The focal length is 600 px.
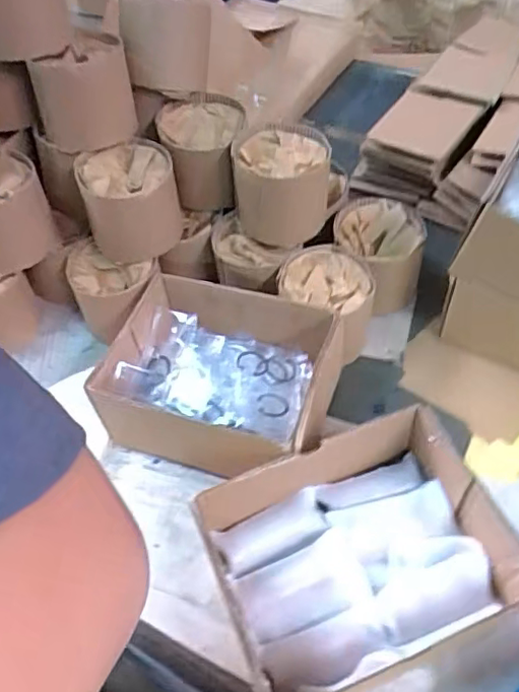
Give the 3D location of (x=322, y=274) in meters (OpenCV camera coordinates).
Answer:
(0.061, -0.070, 0.586)

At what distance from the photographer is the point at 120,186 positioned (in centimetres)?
56.1

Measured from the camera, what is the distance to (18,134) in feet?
2.03

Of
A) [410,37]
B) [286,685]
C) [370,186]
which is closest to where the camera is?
[286,685]

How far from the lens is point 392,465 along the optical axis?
512mm

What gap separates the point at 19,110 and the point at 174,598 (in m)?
0.48

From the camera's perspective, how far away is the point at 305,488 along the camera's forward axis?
1.633 ft

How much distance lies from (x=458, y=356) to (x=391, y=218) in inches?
6.10

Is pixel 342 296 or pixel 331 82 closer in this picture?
pixel 342 296

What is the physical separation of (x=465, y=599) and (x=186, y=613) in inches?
8.24

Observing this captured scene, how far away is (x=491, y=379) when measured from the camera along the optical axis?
1.924ft

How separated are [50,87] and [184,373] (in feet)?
0.96

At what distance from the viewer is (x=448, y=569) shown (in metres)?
0.46

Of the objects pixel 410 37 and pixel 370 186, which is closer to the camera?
pixel 370 186

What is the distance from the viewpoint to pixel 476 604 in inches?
17.08

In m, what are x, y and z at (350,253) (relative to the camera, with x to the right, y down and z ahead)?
(0.093, -0.095, 0.614)

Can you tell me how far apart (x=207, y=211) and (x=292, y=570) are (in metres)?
0.39

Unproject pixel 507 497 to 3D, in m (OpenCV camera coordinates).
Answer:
(0.207, 0.126, 0.509)

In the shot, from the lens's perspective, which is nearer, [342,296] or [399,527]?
[399,527]

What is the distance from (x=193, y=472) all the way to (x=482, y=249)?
0.32m

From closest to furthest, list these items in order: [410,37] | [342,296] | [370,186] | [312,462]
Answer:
1. [312,462]
2. [342,296]
3. [370,186]
4. [410,37]

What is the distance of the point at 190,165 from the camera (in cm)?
61.4

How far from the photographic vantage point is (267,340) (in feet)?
1.92
